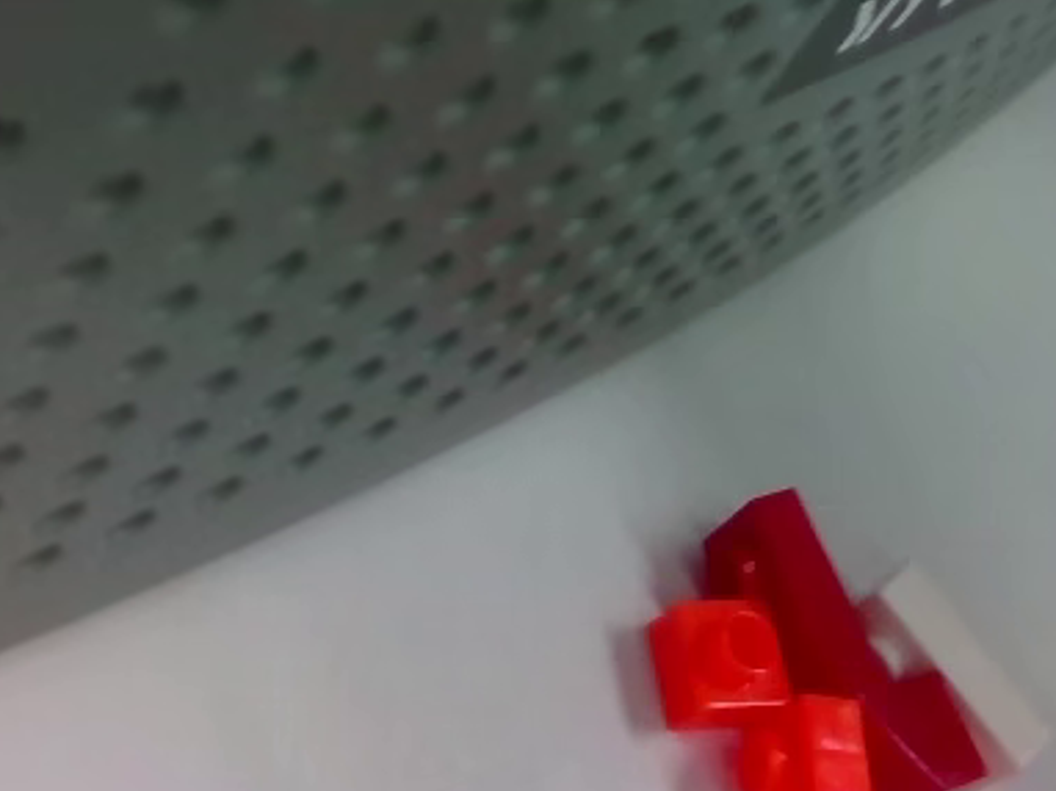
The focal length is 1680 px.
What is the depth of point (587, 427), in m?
0.26
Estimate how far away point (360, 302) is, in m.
0.16
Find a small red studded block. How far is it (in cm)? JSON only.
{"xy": [714, 645], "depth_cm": 23.3}
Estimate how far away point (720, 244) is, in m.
0.22
